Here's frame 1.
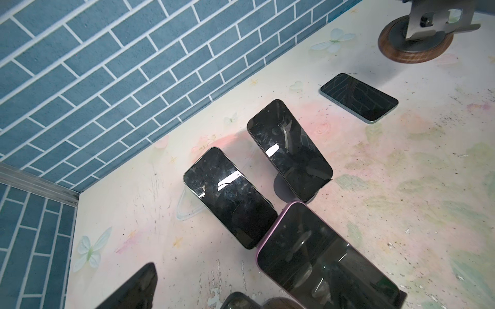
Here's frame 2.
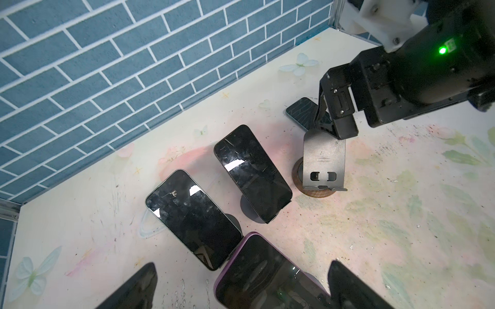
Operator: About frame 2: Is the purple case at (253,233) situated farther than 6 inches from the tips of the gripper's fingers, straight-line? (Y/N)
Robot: N
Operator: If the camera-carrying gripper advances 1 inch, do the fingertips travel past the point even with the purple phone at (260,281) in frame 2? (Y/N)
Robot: N
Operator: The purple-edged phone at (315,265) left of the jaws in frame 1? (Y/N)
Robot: N
